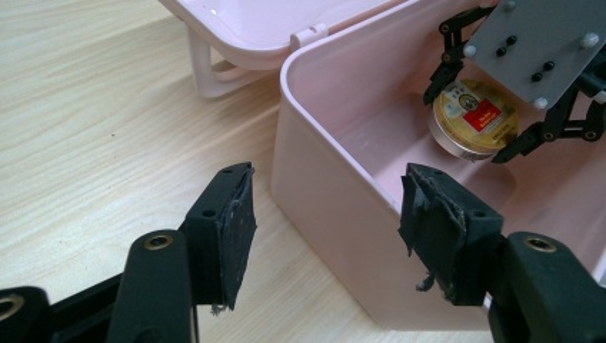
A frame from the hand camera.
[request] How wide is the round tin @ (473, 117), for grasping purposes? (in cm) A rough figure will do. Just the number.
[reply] 6
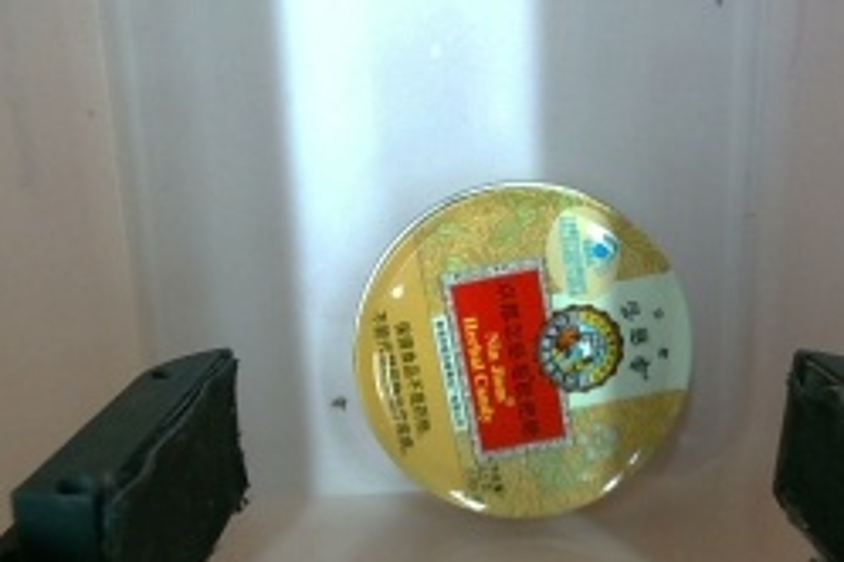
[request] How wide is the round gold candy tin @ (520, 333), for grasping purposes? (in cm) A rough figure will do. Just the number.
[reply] 7
